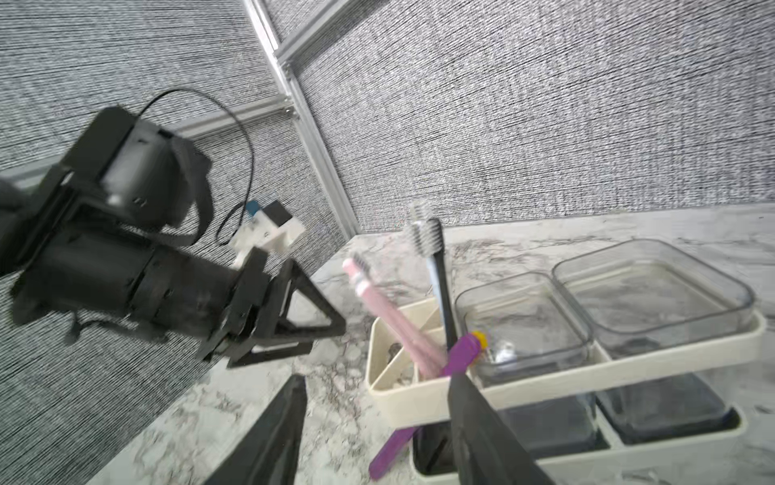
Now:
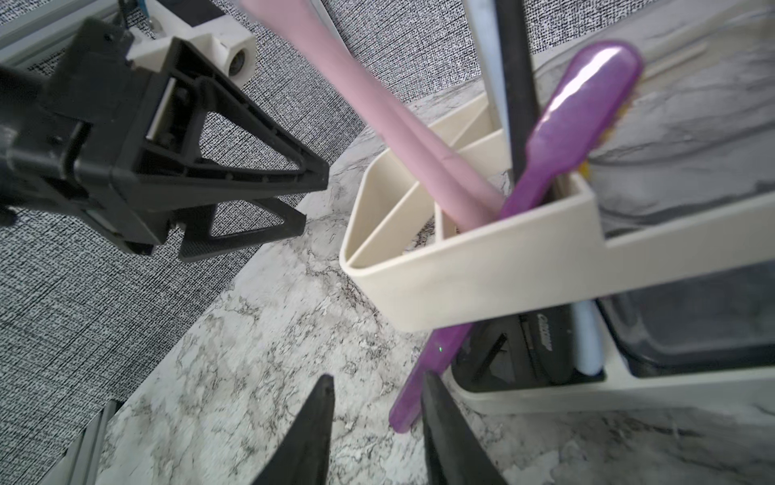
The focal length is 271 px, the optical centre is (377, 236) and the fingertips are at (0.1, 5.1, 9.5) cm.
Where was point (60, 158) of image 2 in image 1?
[243, 325]
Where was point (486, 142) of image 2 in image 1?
[437, 331]
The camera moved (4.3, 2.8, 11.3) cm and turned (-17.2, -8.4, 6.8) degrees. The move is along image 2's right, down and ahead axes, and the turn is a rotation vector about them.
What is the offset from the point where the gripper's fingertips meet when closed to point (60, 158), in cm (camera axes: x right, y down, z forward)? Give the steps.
In image 1: (243, 325)
Lens distortion: small
With the camera's turn undone = (243, 325) rotated by (17.2, 8.4, -6.8) degrees = (301, 249)
Disparity in x = 301 - 60 = 241 px
Pixels from centre = 301 - 377 = -76 px
Depth = (focal length × move right - pixels from centre × move ahead) / disparity = (271 × 4.3 - (-76) × 11.3) / 241 = (1165.3 - (-858.8)) / 241 = 2024.1 / 241 = 8.4 cm
Right of the camera ≈ -9.9 cm
Down from the camera ≈ -2.2 cm
From the fingertips = (right, down, depth) - fingertips = (-9.9, -2.2, 8.4) - (0.1, 5.1, 9.5) = (-10.0, -7.3, -1.1) cm
Would closing now pinch that exact spot? no
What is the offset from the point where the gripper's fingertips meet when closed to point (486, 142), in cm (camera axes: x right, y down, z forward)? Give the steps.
In image 1: (437, 331)
Lens distortion: small, but non-square pixels can throw off triangulation
Depth by eye ≈ 9.7 cm
Right of the camera ≈ 3.9 cm
Down from the camera ≈ -3.1 cm
From the fingertips = (right, down, depth) - fingertips = (3.9, -3.1, 9.7) - (0.1, 5.1, 9.5) = (3.8, -8.2, 0.2) cm
Would closing now pinch that exact spot? no
